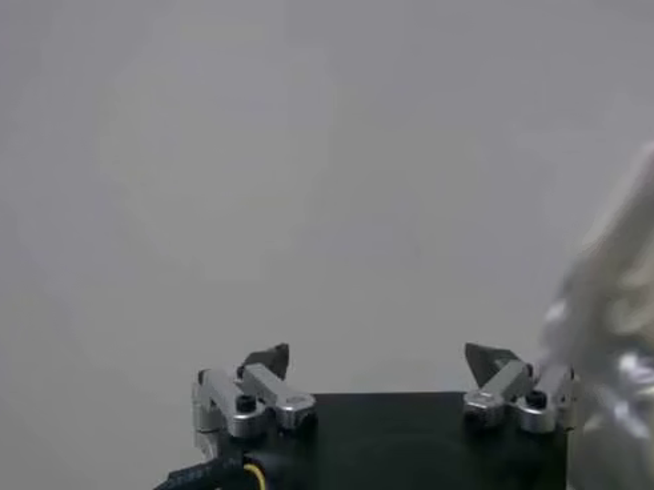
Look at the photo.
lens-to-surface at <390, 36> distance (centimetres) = 55.8
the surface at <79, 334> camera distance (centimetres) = 56.4
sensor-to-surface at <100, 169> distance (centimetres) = 57.0
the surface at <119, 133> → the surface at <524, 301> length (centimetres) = 55.6
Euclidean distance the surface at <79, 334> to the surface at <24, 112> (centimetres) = 29.0
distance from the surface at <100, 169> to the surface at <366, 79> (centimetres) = 35.7
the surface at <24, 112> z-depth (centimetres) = 57.8
